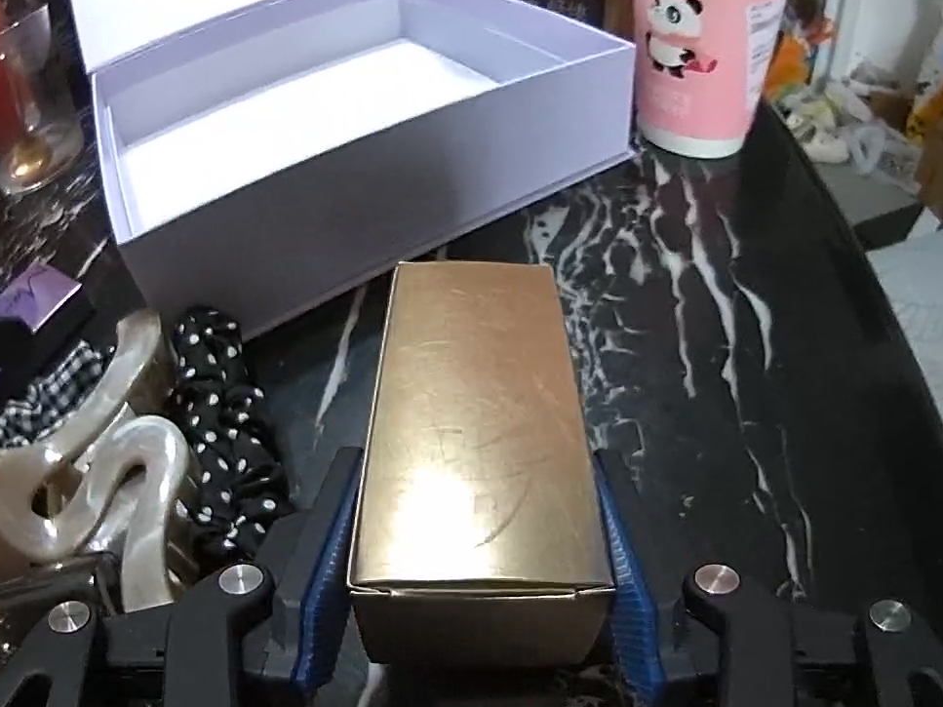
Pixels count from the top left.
Distance from camera: which is greater, the unpacked gold box at (478, 556) or the lilac box at (309, 111)?
Answer:
the lilac box
